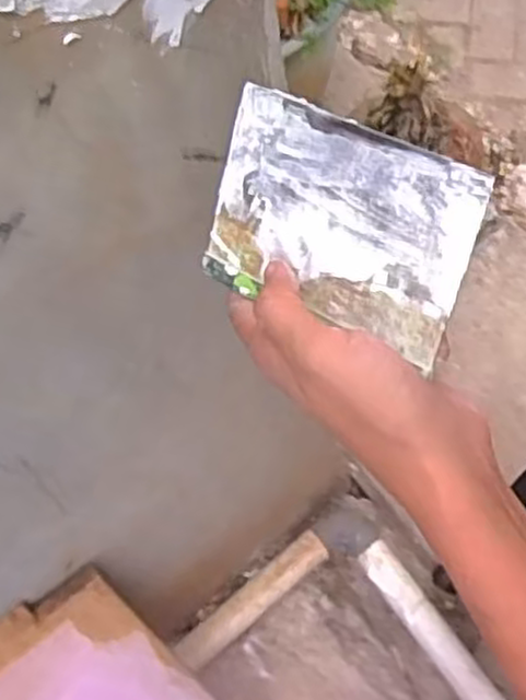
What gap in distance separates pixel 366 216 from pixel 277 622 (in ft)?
3.074

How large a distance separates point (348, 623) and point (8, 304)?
914mm

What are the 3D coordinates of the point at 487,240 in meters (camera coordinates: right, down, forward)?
(0.390, -0.193, 1.383)

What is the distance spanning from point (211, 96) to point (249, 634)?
91.4 centimetres

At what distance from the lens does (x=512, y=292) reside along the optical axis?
1353 mm

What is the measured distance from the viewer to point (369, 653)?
1.178 m

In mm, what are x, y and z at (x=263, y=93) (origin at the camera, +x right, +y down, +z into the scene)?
(0, -107, 330)

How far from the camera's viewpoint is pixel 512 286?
1356 mm

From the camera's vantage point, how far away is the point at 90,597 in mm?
733

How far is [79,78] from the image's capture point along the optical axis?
0.312 m

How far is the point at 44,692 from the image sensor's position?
2.514 ft

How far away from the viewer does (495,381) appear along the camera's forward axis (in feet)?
4.308

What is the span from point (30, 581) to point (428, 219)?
1.691ft

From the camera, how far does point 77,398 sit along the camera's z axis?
521mm

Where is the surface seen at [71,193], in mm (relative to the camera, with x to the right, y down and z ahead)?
(-83, -70, 363)

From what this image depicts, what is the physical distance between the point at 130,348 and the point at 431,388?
0.250 meters

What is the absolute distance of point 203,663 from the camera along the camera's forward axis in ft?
3.679
